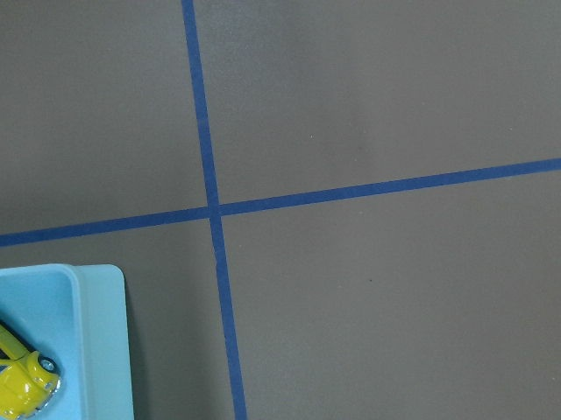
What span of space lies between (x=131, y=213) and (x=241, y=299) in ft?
0.397

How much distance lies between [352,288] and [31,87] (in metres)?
0.331

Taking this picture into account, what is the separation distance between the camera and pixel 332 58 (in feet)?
1.186

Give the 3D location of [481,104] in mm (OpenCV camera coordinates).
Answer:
(181, -94, 363)

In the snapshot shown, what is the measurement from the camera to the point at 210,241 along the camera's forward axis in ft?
1.152

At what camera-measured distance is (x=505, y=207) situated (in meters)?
0.360

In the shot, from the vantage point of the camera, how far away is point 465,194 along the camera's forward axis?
35.9 centimetres

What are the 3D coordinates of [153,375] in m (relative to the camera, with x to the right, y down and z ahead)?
(-0.108, 0.143, 0.345)

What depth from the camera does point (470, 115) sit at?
0.363 m

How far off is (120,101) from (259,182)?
0.141 meters

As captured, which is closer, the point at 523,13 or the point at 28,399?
the point at 28,399

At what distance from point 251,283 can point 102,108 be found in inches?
7.89

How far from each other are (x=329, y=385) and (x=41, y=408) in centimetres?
24.2

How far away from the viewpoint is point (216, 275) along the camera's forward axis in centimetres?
35.0

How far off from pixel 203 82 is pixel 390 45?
0.171 m

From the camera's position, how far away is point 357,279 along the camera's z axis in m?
0.353

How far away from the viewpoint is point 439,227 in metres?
0.357

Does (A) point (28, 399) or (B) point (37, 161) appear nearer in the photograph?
(A) point (28, 399)

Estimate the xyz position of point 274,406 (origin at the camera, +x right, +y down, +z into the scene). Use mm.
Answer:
(-5, 170, 346)

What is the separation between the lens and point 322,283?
0.352 metres
